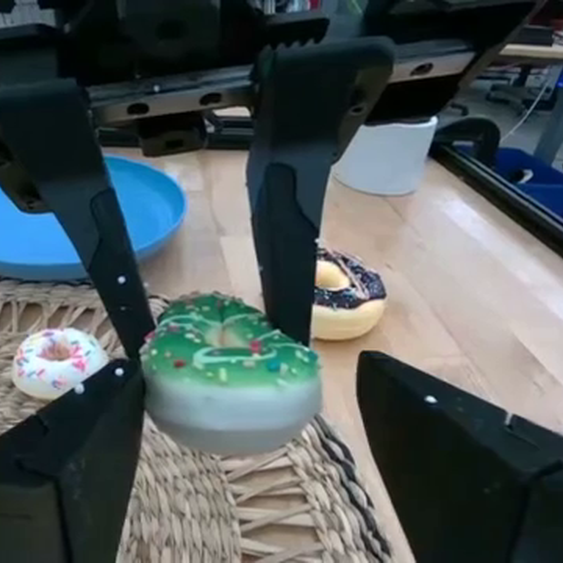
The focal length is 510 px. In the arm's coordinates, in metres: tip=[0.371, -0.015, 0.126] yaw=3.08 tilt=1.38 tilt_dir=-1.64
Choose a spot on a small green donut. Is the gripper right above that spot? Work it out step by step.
Small green donut: at (230, 374)
Going straight down, the gripper lands at: (257, 376)
Offset right in the picture ≈ -0.006 m
Offset up in the picture ≈ -0.009 m
Picture right, in the arm's axes = (cos(yaw), sin(yaw)) = (cos(3.08), sin(3.08)) = (-0.998, 0.062)
Picture up, in the arm's axes = (-sin(yaw), cos(yaw)) = (-0.062, -0.998)
Move = offset right * picture right + offset up * picture up = -0.006 * (-0.998, 0.062) + (-0.009) * (-0.062, -0.998) = (0.007, 0.009) m
Goal = tip + move = (0.371, -0.015) + (0.007, 0.009) = (0.378, -0.006) m
Length of the move = sqrt(0.007^2 + 0.009^2) = 0.011 m
Lined up (within 0.02 m)? 0.011 < 0.02, so yes
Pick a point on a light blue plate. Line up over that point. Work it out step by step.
Light blue plate: at (11, 243)
Going straight down, the gripper lands at: (257, 376)
Offset right in the picture ≈ -0.154 m
Offset up in the picture ≈ 0.261 m
Picture right, in the arm's axes = (cos(yaw), sin(yaw)) = (cos(3.08), sin(3.08)) = (-0.998, 0.062)
Picture up, in the arm's axes = (-sin(yaw), cos(yaw)) = (-0.062, -0.998)
Move = offset right * picture right + offset up * picture up = -0.154 * (-0.998, 0.062) + 0.261 * (-0.062, -0.998) = (0.138, -0.270) m
Goal = tip + move = (0.371, -0.015) + (0.138, -0.270) = (0.509, -0.285) m
Length of the move = sqrt(0.138^2 + (-0.270)^2) = 0.303 m
Already lined up (within 0.02 m)? 0.303 >= 0.02, so no
